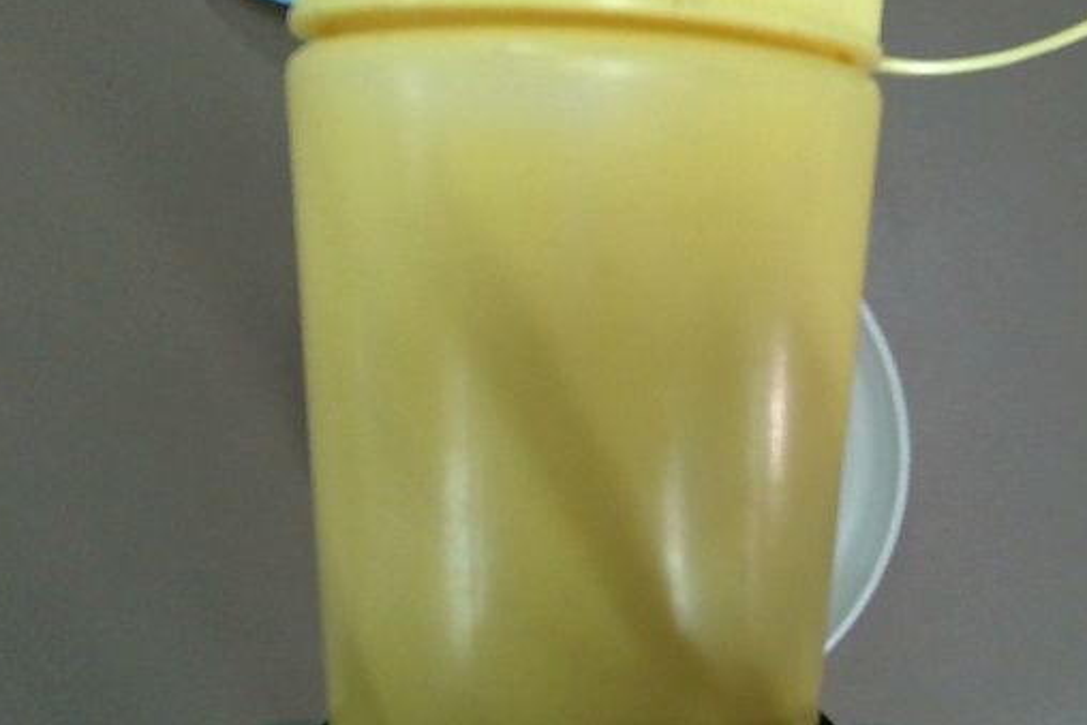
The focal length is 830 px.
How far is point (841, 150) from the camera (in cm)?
8.3
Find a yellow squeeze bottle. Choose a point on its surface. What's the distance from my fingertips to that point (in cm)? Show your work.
Where the fingertips would meet: at (601, 672), depth ≈ 16.4 cm
Yellow squeeze bottle: at (587, 95), depth ≈ 7.0 cm
Forward = object depth − fingertip depth = 7.0 − 16.4 = -9.4 cm
Right of the fingertips ≈ 0.5 cm
Down from the fingertips ≈ -8.3 cm
Distance = √(forward² + right² + down²) = √((-9.4)² + 0.5² + (-8.3)²) = 12.5 cm
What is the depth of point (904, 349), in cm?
30.9
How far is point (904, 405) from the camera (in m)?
0.290
